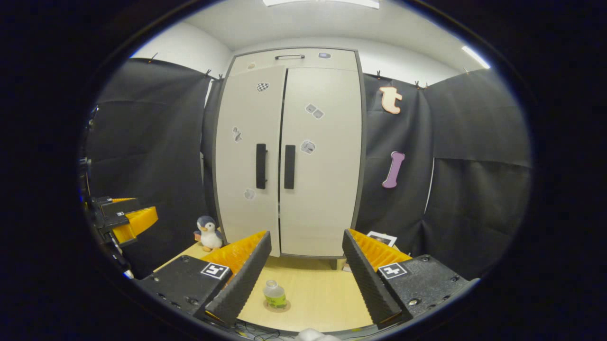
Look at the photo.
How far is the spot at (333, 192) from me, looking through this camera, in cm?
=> 46.4 cm
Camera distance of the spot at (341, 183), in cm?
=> 46.1 cm
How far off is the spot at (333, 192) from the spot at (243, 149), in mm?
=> 321 mm
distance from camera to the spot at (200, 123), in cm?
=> 88.6 cm
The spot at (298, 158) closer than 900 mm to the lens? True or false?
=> true
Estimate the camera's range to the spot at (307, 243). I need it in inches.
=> 19.6 in
